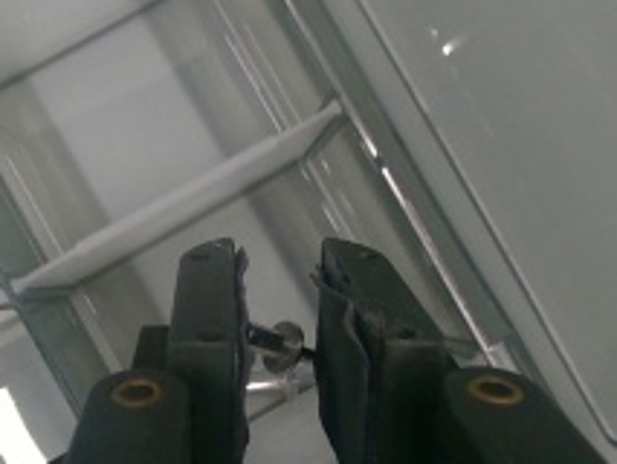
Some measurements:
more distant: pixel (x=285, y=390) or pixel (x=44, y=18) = pixel (x=285, y=390)
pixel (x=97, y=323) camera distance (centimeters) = 14
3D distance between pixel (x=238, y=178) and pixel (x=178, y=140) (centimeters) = 3
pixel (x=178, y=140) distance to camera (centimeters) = 14
